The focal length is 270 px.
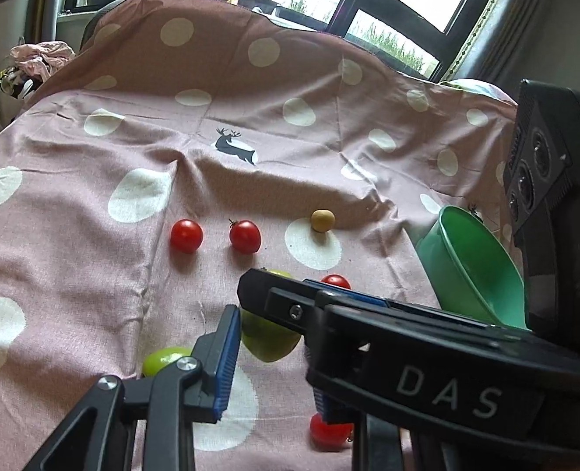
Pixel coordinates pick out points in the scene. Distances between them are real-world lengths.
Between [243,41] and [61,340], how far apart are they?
559 millimetres

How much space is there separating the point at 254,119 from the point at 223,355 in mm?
416

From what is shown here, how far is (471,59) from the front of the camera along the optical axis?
843mm

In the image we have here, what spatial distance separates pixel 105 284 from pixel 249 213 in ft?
0.541

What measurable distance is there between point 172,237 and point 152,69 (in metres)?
0.416

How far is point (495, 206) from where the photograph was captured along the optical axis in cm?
56.0

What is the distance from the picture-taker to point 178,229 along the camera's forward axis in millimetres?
207

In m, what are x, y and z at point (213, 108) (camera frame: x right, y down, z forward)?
(-0.128, -0.218, 0.410)

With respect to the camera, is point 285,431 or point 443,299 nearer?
point 285,431

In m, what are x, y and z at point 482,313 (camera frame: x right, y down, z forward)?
(0.190, 0.073, 0.206)

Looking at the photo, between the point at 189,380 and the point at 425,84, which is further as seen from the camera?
the point at 425,84

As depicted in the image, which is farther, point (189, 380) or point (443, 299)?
point (443, 299)

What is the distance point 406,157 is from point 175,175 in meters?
0.501

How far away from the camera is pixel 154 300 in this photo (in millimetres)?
164

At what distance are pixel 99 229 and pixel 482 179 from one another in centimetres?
76.2

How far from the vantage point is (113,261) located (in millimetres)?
165

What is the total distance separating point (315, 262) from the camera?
10.67 inches

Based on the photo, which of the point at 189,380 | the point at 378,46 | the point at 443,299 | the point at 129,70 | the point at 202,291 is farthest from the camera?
the point at 378,46

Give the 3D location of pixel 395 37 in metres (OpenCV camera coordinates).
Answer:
(0.552, -1.022, 1.026)

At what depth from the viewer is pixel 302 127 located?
1.484 ft

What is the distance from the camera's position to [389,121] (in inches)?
21.86

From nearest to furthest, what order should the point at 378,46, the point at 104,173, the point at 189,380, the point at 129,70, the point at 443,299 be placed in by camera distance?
the point at 189,380 → the point at 104,173 → the point at 443,299 → the point at 129,70 → the point at 378,46

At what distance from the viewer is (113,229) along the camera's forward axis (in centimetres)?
18.0
